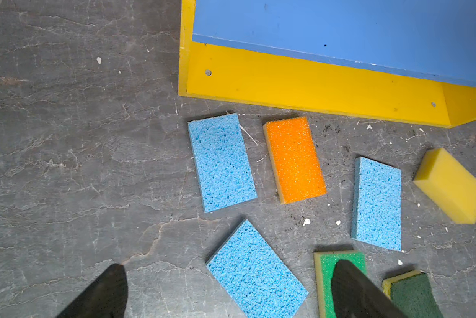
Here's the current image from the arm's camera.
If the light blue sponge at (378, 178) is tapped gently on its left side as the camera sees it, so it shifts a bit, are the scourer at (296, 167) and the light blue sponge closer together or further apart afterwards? further apart
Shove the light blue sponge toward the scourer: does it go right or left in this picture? left
